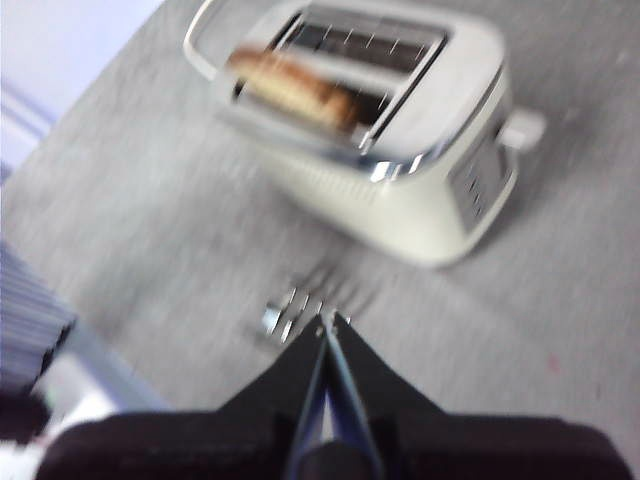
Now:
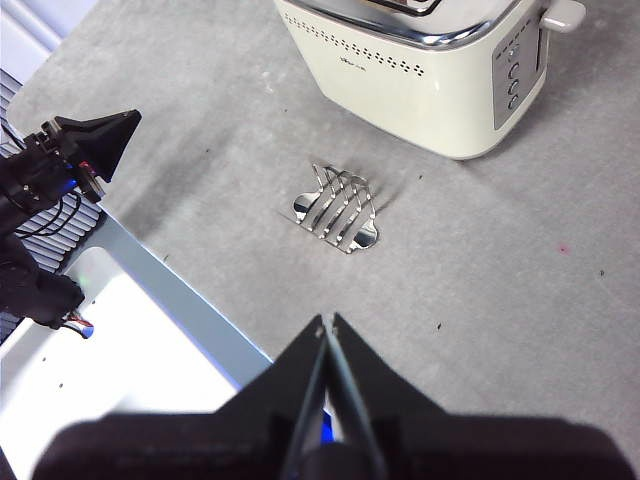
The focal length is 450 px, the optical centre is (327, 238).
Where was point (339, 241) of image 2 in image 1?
hidden
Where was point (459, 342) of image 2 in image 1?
hidden
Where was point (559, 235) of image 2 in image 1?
[548, 348]
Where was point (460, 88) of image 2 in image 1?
[420, 206]
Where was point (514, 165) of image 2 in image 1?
[493, 266]
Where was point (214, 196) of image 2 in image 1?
[184, 302]
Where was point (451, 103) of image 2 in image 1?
[413, 218]
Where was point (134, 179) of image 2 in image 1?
[104, 284]
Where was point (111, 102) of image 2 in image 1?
[85, 201]
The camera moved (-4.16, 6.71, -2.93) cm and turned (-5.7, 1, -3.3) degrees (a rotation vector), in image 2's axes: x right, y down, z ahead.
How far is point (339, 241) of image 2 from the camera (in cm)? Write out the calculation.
Same point in image 1: hidden, so can't triangulate
Depth by eye: about 49.3 cm
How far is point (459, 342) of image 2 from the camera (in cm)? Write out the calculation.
Same point in image 1: hidden, so can't triangulate
Depth by eye: about 41.3 cm
